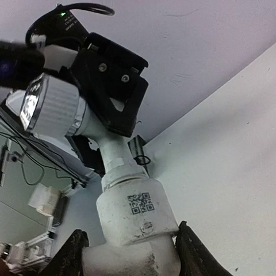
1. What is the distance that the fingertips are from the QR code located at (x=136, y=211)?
About 1.9 cm
